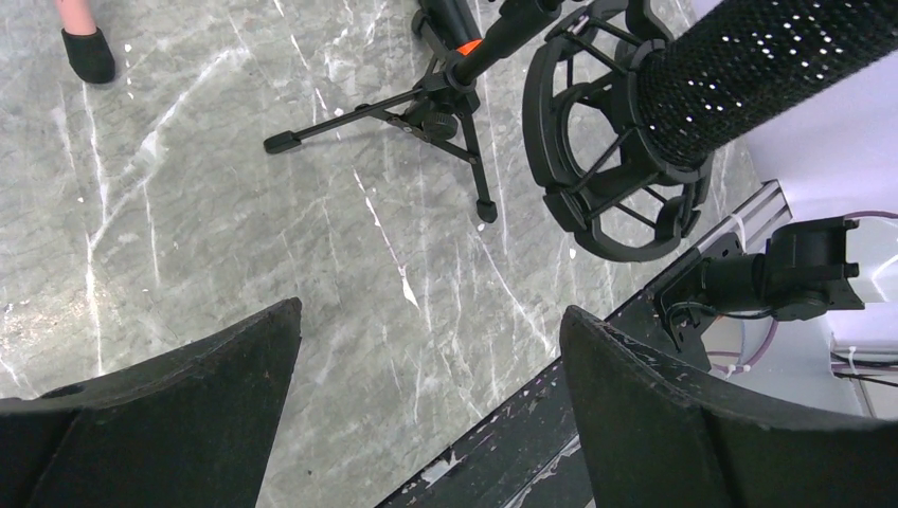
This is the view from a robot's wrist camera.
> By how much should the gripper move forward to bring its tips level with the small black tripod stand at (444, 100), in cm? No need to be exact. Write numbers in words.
Eighteen centimetres
